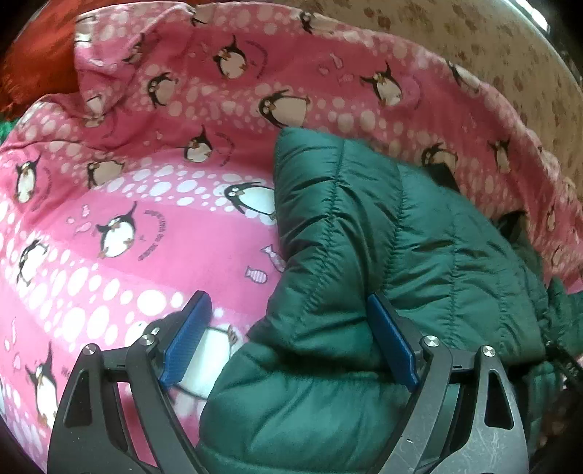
Input: Let me check the distance from the point at (472, 257) to the pink penguin-print blanket at (146, 225). Use centimeters. Reply in plain English.
Output: The distance from the point at (472, 257) to the pink penguin-print blanket at (146, 225) is 23.5 centimeters.
Input: Let me check the distance from the dark green quilted puffer jacket at (364, 225) to the point at (186, 403). Use centimeters. Reply in plain English.
Output: The distance from the dark green quilted puffer jacket at (364, 225) to the point at (186, 403) is 12.3 centimeters.
Input: Let me check the distance from the point at (119, 201) to the point at (194, 210). Use centimeters. Reply in plain English.
Output: The distance from the point at (119, 201) to the point at (194, 210) is 8.3 centimeters.
Input: Let me check the distance from the point at (262, 65) to the point at (306, 361). Use centimeters. Reply in plain English.
Output: The distance from the point at (262, 65) to the point at (306, 361) is 27.6 centimeters.
Input: The pink penguin-print blanket at (146, 225) is it farther from camera than the point at (215, 109)? Write 1 for yes and 0 for no.
Output: 0
